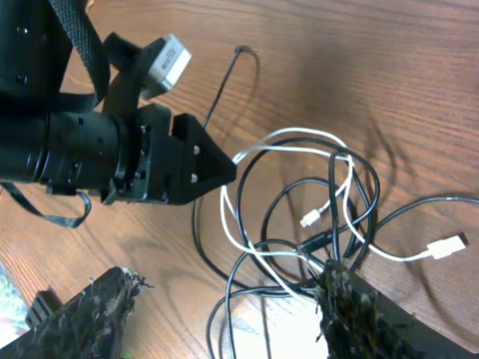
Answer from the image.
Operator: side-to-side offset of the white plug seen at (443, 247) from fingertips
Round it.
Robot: Just about 20 centimeters right.
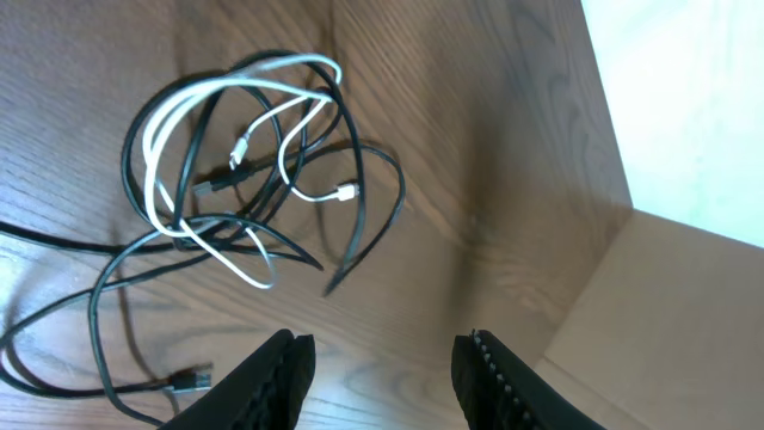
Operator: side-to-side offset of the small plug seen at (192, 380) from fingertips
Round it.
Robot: Just about 17 centimeters left.
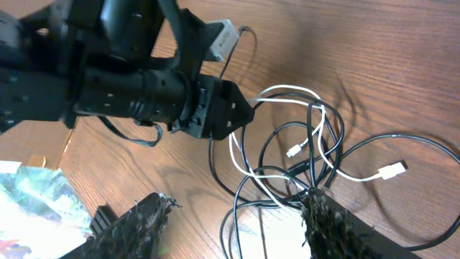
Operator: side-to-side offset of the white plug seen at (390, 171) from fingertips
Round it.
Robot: Just about 20 centimeters right.
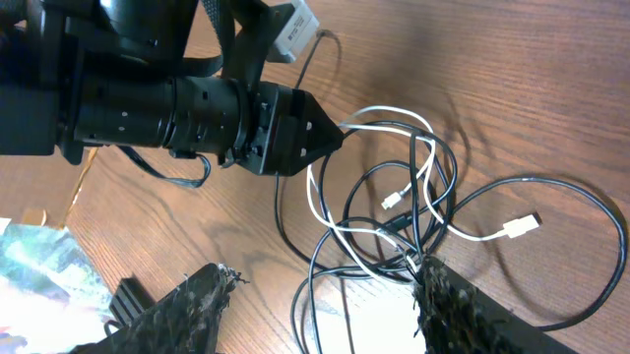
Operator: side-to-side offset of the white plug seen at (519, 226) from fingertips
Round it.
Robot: Just about 19 centimeters right.
